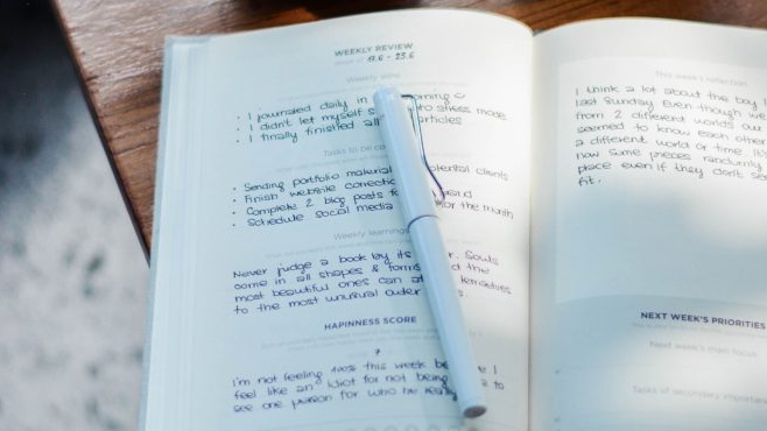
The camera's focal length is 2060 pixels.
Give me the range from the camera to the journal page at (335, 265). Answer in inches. 30.6 inches
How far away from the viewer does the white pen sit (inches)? 30.3 inches
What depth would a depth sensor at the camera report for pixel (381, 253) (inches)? 30.7 inches
